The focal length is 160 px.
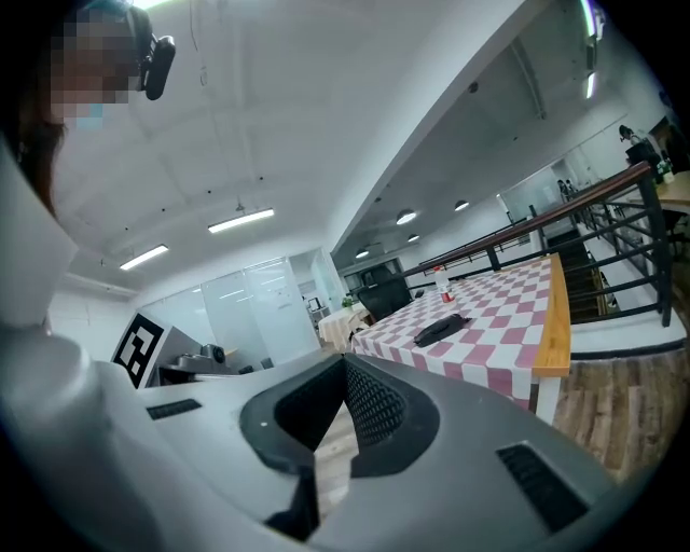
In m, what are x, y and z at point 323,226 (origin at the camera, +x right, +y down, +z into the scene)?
(-0.553, -1.278, 4.205)

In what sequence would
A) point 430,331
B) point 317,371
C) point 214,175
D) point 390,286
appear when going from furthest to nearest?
point 214,175, point 390,286, point 430,331, point 317,371

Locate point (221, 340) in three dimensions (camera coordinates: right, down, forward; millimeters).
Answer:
(-2738, 1454, 2963)

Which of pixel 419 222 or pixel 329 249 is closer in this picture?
pixel 329 249

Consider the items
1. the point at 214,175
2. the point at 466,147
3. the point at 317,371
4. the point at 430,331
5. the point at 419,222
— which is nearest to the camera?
the point at 317,371

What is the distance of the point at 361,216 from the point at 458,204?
14.687 ft

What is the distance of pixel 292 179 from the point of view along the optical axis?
10.340 feet

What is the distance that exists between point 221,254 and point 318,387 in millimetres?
4373

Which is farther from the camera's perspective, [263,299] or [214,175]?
[263,299]

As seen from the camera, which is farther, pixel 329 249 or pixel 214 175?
pixel 329 249

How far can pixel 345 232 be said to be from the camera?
327.7 cm

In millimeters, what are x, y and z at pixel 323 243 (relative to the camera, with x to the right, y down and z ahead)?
(-539, -826, 4149)

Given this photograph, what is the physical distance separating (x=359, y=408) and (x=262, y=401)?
0.187 ft

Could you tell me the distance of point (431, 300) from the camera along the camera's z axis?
1054 millimetres

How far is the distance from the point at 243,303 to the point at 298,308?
1.276 metres

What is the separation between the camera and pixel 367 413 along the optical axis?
0.073 metres

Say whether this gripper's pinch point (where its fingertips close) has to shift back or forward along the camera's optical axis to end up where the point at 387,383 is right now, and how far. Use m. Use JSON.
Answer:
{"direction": "back", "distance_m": 0.040}

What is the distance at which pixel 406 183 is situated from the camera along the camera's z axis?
3.876 m

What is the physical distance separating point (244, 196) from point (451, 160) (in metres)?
5.018

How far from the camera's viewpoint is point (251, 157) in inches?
89.97

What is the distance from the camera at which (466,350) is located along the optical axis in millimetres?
376

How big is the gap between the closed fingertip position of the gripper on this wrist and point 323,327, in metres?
2.119

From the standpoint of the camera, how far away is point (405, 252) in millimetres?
6220

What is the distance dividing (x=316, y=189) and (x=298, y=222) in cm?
96.8

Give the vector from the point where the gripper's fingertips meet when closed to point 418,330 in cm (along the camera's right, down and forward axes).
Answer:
(34.1, 19.8, 56.9)

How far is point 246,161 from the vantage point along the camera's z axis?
229.4 cm

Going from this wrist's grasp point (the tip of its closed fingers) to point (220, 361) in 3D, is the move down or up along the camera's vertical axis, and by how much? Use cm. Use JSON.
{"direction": "down", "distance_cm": 3.6}
